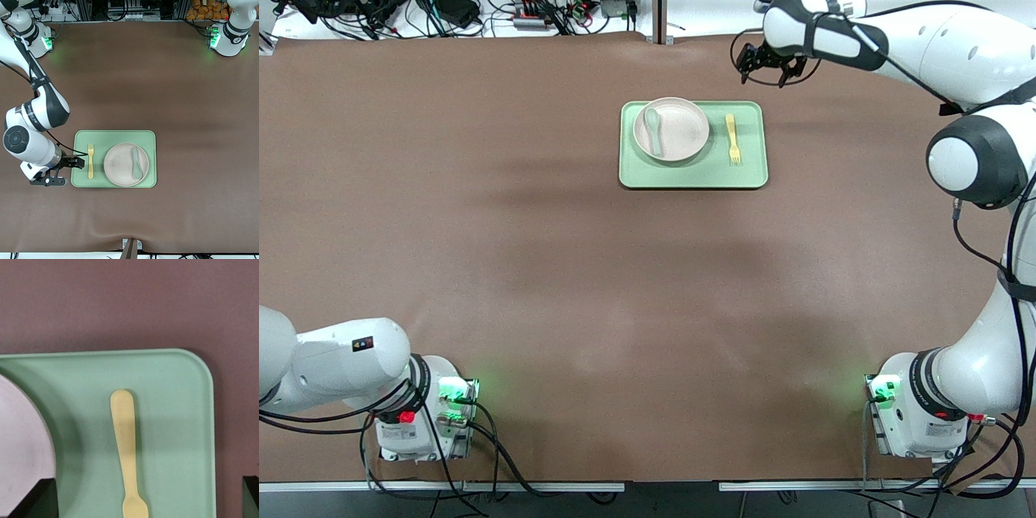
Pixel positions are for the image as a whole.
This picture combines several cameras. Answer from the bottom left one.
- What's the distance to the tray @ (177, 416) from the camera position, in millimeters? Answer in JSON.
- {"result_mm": 294}
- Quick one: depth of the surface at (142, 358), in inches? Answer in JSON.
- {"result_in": 11.5}
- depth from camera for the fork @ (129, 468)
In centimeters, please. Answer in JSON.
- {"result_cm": 31.2}
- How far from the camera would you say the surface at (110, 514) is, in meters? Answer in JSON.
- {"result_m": 0.329}
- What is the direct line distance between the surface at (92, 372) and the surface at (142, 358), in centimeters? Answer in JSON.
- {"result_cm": 5.0}
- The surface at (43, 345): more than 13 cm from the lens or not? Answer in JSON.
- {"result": true}
